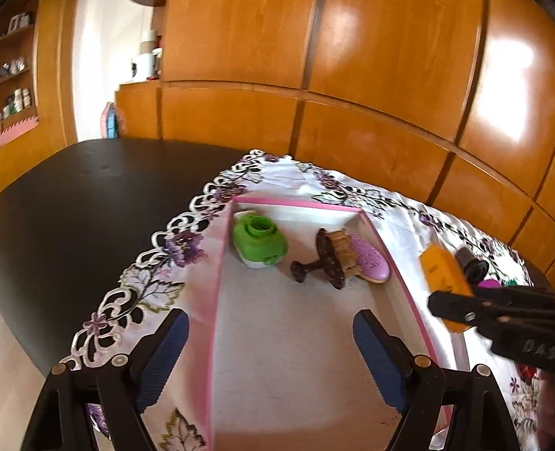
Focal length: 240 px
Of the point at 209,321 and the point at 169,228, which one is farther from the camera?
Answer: The point at 169,228
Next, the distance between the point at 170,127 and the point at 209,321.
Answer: About 23.1 inches
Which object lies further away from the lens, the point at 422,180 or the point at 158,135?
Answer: The point at 158,135
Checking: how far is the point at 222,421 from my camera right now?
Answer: About 4.9 inches
